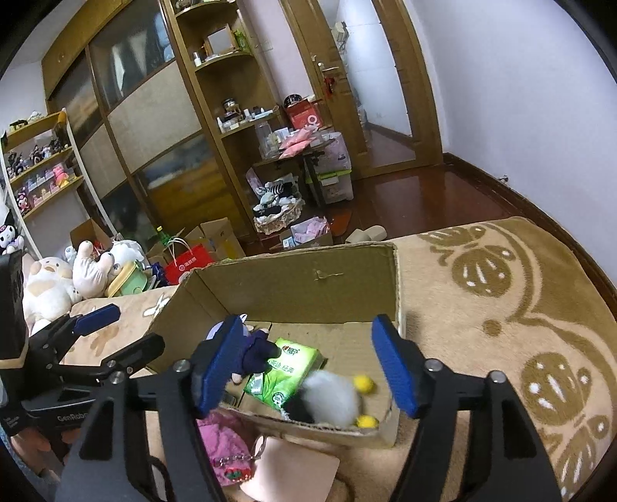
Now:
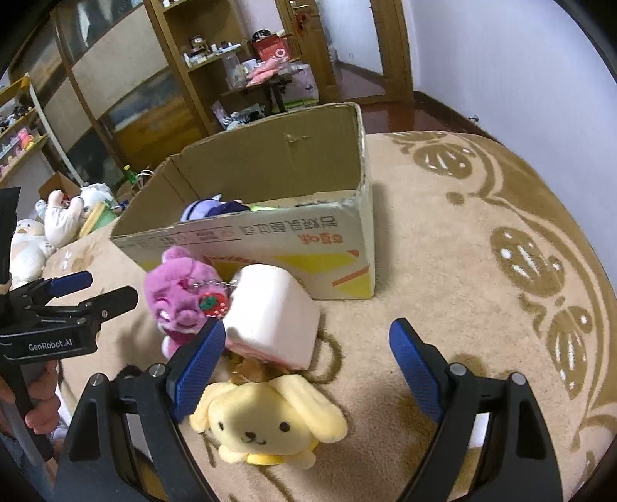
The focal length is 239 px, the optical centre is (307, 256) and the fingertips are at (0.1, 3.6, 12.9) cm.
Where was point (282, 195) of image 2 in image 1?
[312, 320]
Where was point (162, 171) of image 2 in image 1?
[185, 285]
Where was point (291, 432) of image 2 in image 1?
out of view
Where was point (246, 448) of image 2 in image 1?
out of view
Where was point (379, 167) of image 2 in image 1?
[413, 287]
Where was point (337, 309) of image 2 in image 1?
[356, 454]
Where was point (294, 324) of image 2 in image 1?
[315, 470]
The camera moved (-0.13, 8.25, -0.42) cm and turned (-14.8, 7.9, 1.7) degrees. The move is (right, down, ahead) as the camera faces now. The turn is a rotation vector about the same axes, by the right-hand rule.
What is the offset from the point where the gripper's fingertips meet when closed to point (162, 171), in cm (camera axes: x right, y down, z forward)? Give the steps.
Match in image 1: (185, 285)
Lens distortion: too large to triangulate
Estimated depth ≈ 24.9 cm
Right of the camera ≈ -18.5 cm
Down from the camera ≈ -10.9 cm
From the fingertips = (right, down, depth) - fingertips = (-18.5, -10.9, 24.9) - (0.1, 3.6, 12.9) = (-18.6, -14.5, 12.0) cm
Between the fingers? no
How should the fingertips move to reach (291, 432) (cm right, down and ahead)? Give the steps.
Match in image 1: out of view, so can't triangulate
Estimated depth ≈ 11.3 cm
Right of the camera ≈ -1.0 cm
Down from the camera ≈ 10.5 cm
From the fingertips = (right, down, depth) - fingertips = (-1.0, 10.5, 11.3) - (0.1, 3.6, 12.9) = (-1.1, 6.9, -1.6) cm
Between the fingers? no
